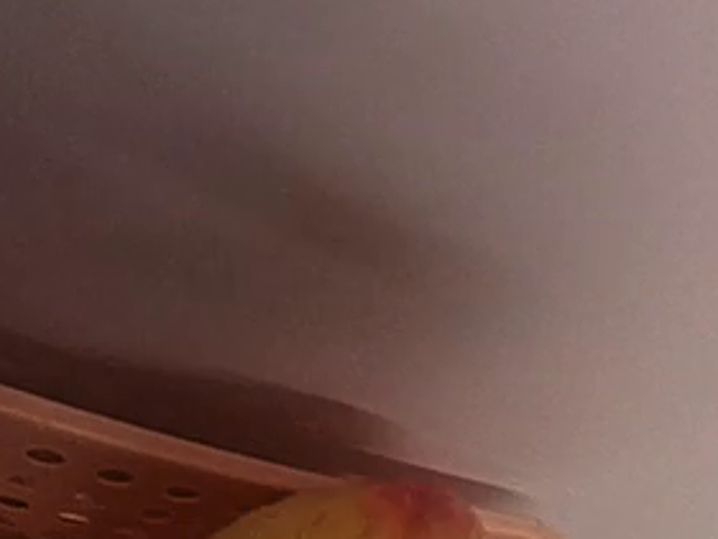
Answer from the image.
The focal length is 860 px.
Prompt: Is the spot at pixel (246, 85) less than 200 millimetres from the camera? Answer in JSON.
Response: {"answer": true}

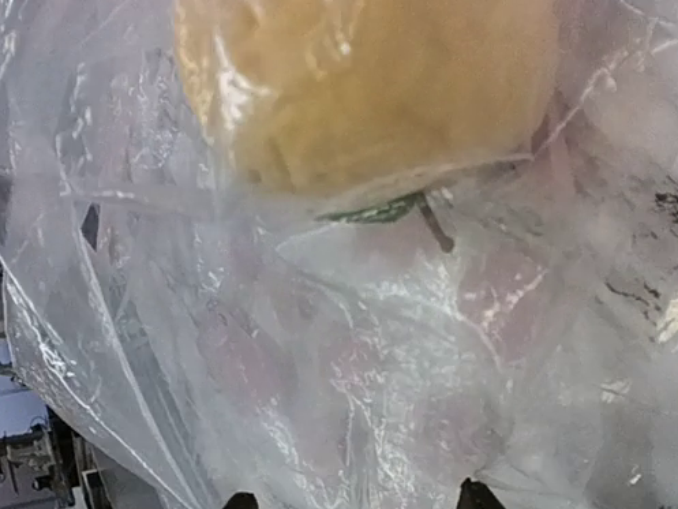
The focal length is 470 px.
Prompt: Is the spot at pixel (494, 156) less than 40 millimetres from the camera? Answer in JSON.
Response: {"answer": false}

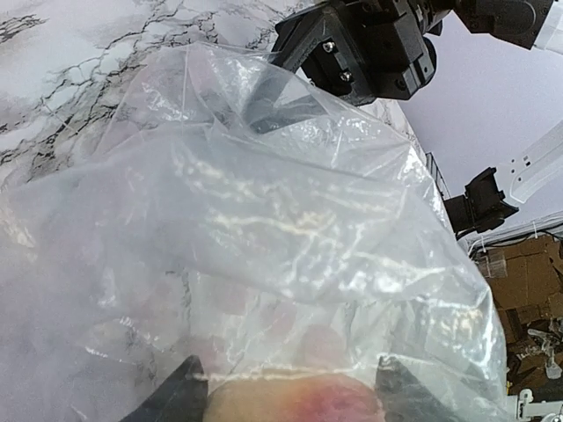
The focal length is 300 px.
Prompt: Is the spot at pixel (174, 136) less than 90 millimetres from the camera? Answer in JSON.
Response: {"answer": false}

